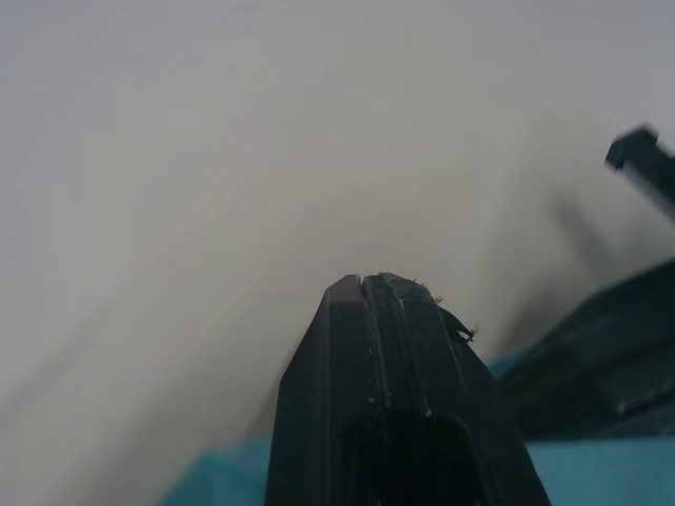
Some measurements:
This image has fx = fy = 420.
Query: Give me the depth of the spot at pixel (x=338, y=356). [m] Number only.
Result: 0.062
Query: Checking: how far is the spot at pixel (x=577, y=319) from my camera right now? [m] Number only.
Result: 0.091
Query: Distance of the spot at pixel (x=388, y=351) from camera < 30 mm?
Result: nope
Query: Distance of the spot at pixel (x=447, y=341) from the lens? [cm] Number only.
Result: 6.6
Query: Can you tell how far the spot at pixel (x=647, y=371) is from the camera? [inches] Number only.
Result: 3.1
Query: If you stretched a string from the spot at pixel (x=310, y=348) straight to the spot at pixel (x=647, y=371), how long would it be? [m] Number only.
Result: 0.064
